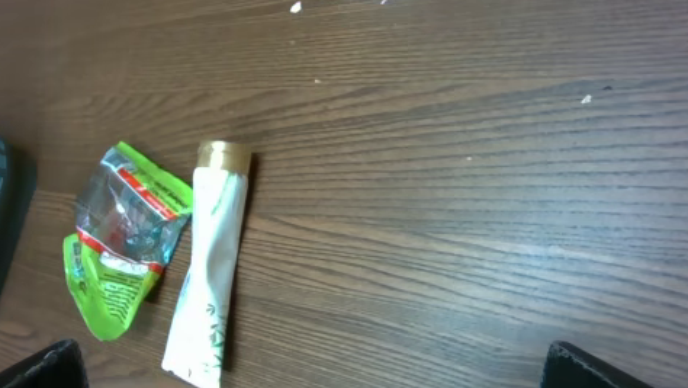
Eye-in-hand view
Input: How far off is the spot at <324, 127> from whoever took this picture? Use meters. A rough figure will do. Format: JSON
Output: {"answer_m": 0.42}
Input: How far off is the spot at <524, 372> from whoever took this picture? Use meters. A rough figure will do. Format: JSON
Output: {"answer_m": 0.32}
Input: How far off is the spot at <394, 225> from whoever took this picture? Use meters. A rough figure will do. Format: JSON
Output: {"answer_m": 0.37}
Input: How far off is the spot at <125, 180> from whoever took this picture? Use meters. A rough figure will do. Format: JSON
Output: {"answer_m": 0.45}
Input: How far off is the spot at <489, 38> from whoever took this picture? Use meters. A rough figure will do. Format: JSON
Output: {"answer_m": 0.38}
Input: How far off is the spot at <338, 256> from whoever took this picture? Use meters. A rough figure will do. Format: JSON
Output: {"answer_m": 0.39}
